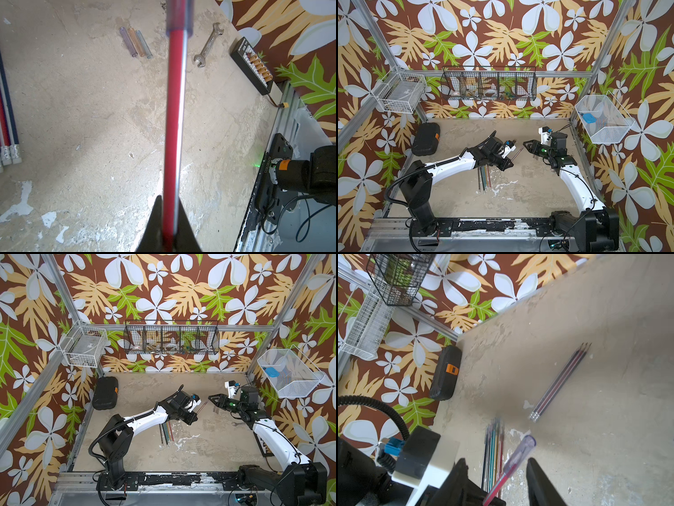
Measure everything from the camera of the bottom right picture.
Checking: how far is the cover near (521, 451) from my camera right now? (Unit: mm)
118
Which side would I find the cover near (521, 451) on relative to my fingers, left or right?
right
